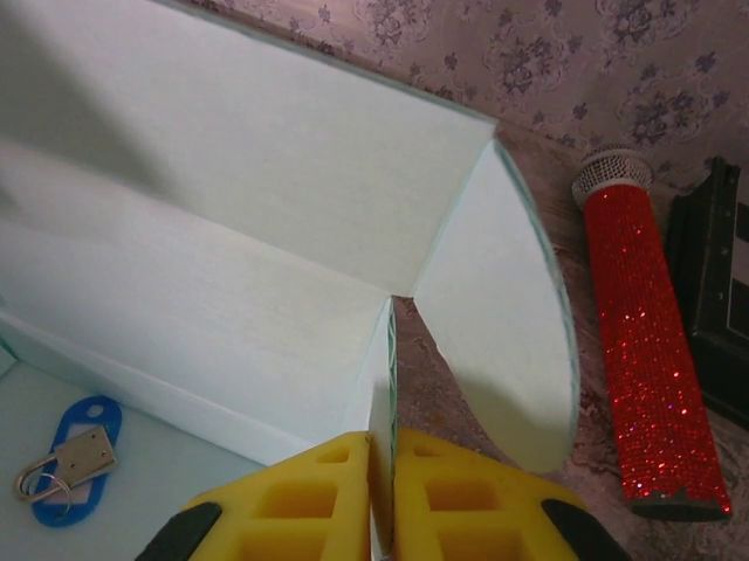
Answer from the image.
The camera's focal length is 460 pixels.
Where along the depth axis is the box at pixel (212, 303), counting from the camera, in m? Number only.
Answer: 0.122
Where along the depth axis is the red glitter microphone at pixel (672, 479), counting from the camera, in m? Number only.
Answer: 0.188
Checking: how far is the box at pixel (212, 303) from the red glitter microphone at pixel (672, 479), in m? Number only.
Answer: 0.195
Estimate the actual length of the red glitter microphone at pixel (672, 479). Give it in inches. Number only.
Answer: 8.4
